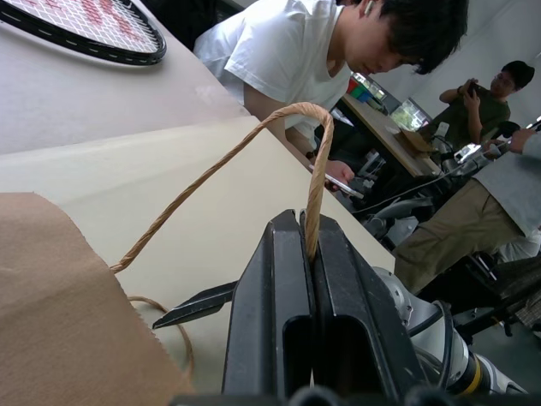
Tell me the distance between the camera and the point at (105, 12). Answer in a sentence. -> Seen from the camera, the point at (105, 12) lies at a depth of 46.8 cm.
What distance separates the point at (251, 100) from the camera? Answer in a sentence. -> From where the picture was taken, the point at (251, 100) is about 75.5 cm away.
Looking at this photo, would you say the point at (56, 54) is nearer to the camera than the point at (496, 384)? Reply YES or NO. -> NO.
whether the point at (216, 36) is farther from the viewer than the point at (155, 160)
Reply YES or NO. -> YES.
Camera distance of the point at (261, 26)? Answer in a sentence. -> Along the camera's viewing axis, the point at (261, 26) is 70.8 cm out.
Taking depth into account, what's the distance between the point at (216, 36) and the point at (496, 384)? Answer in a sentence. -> The Euclidean distance from the point at (216, 36) to the point at (496, 384) measures 80.9 cm.
